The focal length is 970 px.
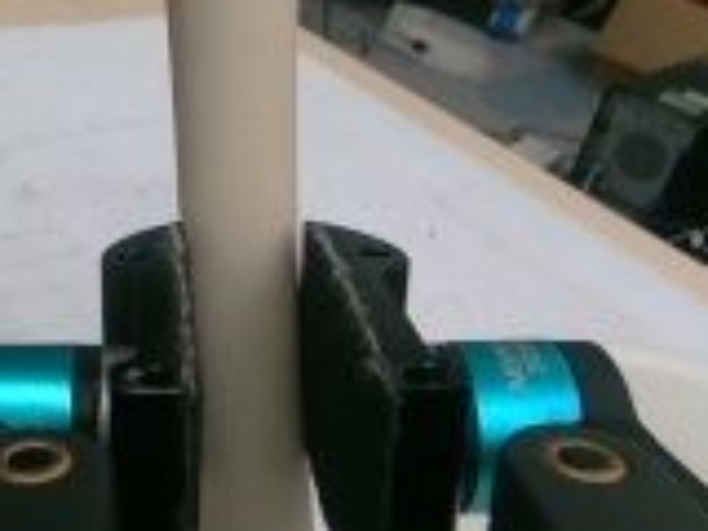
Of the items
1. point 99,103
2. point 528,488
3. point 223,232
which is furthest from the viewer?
point 99,103

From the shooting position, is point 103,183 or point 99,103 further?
point 99,103

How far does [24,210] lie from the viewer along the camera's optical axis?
405 mm

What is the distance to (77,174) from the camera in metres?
0.44

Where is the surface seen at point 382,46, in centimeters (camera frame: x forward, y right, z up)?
(271.2, 6.4, 59.9)

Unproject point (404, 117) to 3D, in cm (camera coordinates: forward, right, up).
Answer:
(60.5, 2.7, 9.0)

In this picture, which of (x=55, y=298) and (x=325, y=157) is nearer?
(x=55, y=298)

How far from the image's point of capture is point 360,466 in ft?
0.27

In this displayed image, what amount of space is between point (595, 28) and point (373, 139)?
291.7 centimetres

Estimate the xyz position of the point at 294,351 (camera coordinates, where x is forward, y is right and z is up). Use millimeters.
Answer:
(94, -6, -8)

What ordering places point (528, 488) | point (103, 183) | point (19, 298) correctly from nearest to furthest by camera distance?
point (528, 488) → point (19, 298) → point (103, 183)

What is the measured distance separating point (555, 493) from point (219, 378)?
0.122 ft

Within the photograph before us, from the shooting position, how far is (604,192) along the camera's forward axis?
71.12 inches

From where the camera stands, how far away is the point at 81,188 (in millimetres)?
435

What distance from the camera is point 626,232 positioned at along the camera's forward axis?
1.815 feet

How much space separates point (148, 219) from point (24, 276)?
7.6 centimetres

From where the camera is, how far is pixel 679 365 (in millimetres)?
430

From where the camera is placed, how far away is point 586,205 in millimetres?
566

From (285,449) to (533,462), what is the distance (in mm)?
34

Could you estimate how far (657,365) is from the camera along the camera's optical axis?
0.42 meters

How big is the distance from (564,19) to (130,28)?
2.92m

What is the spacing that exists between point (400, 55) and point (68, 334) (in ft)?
7.94

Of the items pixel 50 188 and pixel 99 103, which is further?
pixel 99 103
